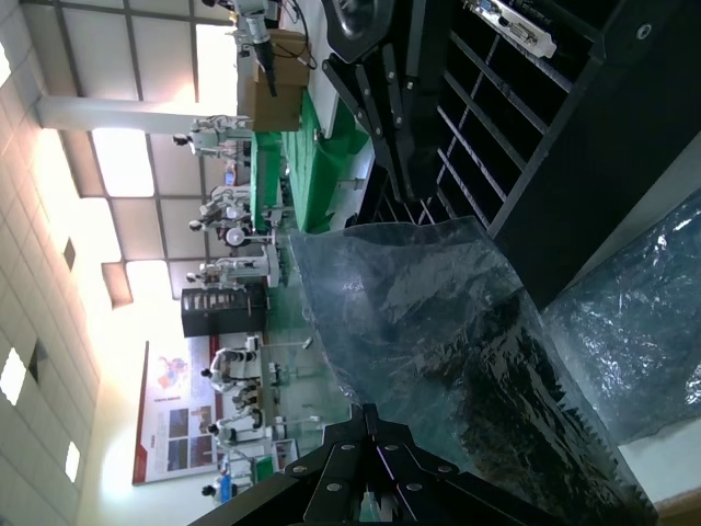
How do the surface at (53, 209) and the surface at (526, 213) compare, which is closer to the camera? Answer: surface at (526, 213)
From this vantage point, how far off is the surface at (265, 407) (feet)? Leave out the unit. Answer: 15.0
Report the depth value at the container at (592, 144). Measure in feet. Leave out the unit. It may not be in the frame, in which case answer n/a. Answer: 1.1
